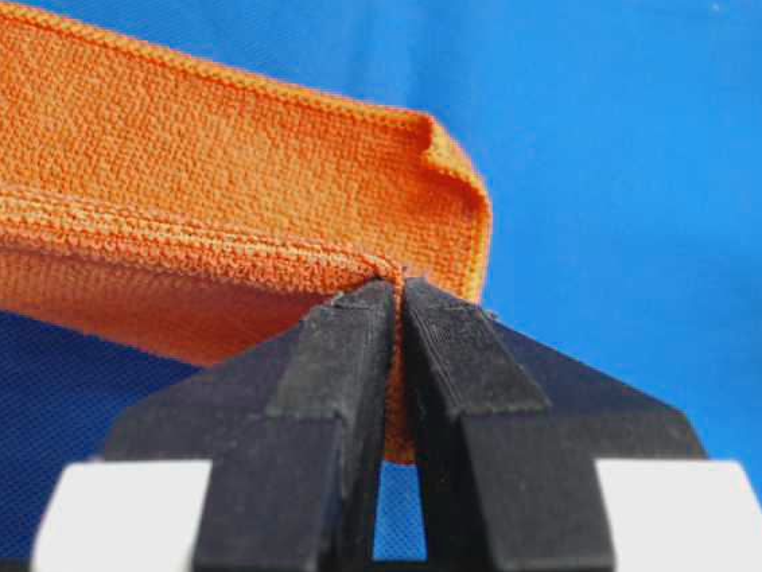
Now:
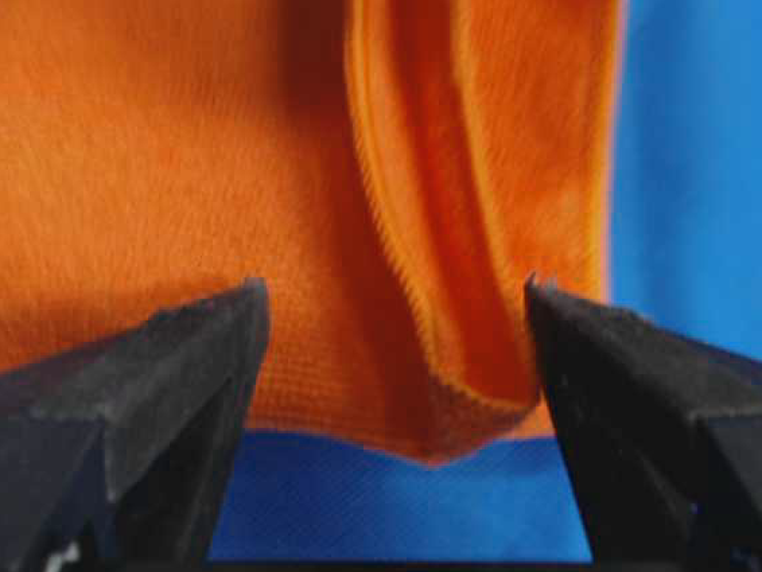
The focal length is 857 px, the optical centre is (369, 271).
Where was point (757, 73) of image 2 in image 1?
[492, 304]
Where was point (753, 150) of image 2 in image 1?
hidden
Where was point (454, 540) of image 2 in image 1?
out of view
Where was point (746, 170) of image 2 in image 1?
hidden
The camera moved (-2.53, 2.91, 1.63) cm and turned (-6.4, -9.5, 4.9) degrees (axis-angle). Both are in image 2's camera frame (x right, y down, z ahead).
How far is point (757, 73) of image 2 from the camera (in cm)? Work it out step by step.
Same point in image 1: (492, 304)
Lens distortion: small
Corrected for the turn = (492, 304) rotated by (6.4, 9.5, -4.9) degrees = (641, 190)
Parallax in y = 190 − 73 = 117 px
Pixels from centre = 190 − 271 = -81 px
Depth = (focal length × move down − pixels from centre × move ahead) ÷ parallax = (857 × 2.91 − (-81) × 1.63) ÷ 117 = (2493.87 − (-132.03)) ÷ 117 = 2625.9 ÷ 117 = 22.4 cm
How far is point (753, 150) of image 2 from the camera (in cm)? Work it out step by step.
Same point in image 1: hidden, so can't triangulate
Depth by eye ≈ 21.6 cm
